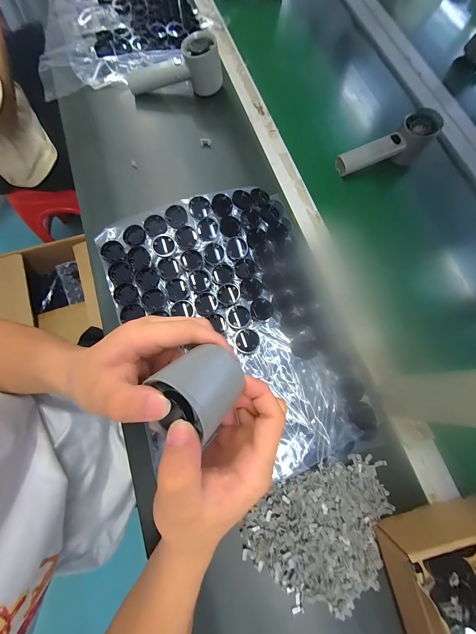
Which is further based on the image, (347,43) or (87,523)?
(347,43)

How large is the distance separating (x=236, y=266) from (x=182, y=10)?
59.6cm

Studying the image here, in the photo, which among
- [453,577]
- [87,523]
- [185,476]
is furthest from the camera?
[87,523]

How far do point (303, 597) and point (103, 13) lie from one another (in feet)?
3.157

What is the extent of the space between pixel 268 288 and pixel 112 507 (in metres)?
0.394

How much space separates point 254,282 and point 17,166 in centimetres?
74.5

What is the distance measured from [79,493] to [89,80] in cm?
65.5

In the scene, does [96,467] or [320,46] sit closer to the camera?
[96,467]

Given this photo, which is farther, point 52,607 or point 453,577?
point 52,607

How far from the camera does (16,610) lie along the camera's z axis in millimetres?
182

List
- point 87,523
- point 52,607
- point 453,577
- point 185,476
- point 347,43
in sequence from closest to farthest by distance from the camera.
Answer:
point 185,476 → point 453,577 → point 87,523 → point 52,607 → point 347,43

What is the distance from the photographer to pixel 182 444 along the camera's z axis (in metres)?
0.138

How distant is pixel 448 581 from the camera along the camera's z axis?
9.25 inches

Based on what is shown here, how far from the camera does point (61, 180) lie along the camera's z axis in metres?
0.678

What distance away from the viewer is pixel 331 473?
0.856 ft

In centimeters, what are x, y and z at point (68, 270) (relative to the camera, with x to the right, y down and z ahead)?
(-61.4, -16.7, 84.9)

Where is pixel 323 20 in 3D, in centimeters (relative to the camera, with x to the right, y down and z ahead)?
(40.2, -139.2, 110.0)

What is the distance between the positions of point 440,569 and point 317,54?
191.4 cm

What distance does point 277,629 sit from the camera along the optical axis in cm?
23.8

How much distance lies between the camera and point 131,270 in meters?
0.312

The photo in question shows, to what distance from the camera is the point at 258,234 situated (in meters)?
0.331

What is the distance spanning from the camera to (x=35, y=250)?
77.4 cm

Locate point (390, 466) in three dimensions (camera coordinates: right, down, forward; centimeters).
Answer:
(17.3, 17.1, 26.7)
